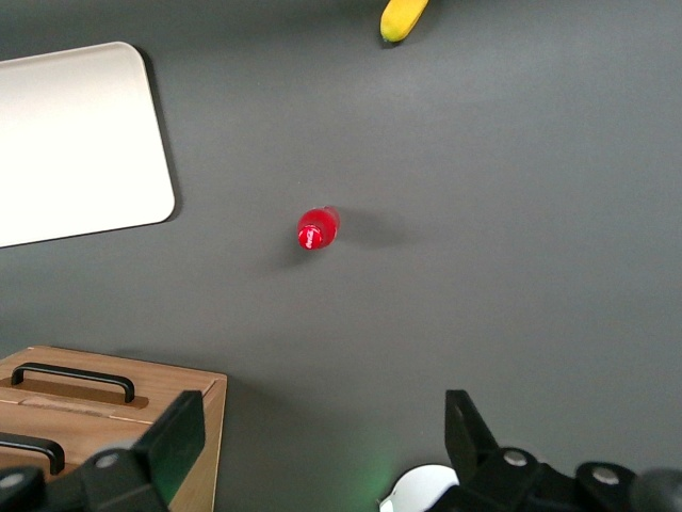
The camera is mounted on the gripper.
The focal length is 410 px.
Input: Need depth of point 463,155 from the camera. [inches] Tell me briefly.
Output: Point 463,155 has a depth from the camera of 24.4 in.
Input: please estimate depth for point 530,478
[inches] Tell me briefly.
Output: Point 530,478 has a depth from the camera of 3.4 in.
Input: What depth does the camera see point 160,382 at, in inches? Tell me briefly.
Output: From the lens, point 160,382 is about 24.4 in away.
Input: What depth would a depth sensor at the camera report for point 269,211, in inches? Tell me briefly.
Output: The picture puts point 269,211 at a depth of 25.1 in.
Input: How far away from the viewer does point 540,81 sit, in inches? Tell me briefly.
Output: The distance from the camera to point 540,81 is 23.6 in.
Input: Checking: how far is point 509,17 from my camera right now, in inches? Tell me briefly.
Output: The scene depth at point 509,17 is 23.0 in.
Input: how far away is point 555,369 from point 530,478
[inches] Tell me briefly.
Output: Straight-line distance, point 530,478 to point 555,369: 27.0 in.
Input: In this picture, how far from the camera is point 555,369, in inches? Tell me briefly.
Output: Point 555,369 appears at a camera distance of 26.8 in.
